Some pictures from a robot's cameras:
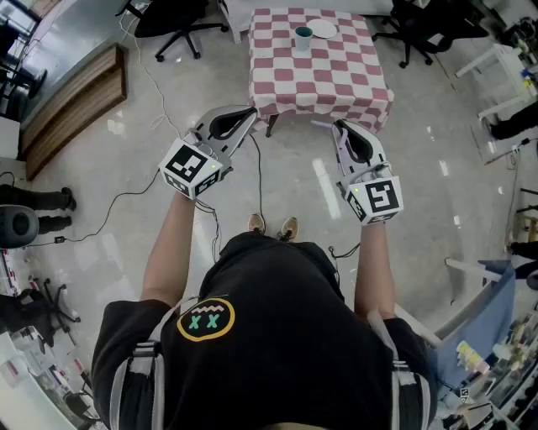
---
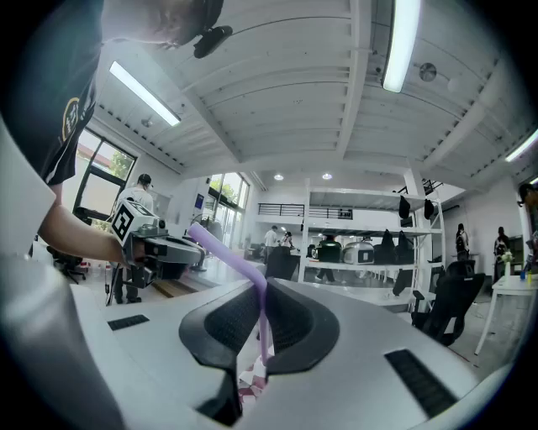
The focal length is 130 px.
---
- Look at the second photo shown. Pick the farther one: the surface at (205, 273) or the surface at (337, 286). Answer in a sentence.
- The surface at (205, 273), it's more distant.
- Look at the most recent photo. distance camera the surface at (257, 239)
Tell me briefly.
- Looks like 6.50 m.
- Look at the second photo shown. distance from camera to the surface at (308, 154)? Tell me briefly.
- Somewhere near 2.08 m.
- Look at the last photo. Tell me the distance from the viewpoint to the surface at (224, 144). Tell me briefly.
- Looks like 1.90 m.
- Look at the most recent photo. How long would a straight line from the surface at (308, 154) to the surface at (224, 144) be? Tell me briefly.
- approx 1.47 m
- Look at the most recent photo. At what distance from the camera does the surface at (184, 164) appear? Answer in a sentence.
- I'd estimate 2.78 m.
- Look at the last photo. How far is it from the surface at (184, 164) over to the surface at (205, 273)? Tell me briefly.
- About 2.75 m apart.
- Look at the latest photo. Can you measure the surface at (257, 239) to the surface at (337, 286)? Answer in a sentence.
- It's about 5.19 m.
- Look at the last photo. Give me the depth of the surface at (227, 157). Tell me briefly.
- Roughly 2.50 m from the viewpoint.
